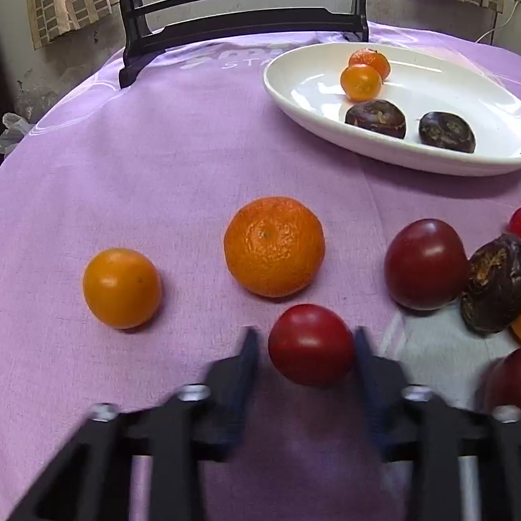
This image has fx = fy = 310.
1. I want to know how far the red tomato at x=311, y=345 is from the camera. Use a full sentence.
Along the camera's viewing axis, the red tomato at x=311, y=345 is 10.0 centimetres out.
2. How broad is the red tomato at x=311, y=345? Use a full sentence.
From the image, the width of the red tomato at x=311, y=345 is estimated at 3.2 centimetres.
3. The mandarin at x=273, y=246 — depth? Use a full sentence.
The distance from the camera to the mandarin at x=273, y=246 is 12.0 centimetres.
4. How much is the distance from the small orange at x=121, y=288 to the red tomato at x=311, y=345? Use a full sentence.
Taking depth into account, the small orange at x=121, y=288 and the red tomato at x=311, y=345 are 8.0 centimetres apart.
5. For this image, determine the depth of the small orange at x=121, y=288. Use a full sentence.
From the viewpoint of this photo, the small orange at x=121, y=288 is 10.9 centimetres away.
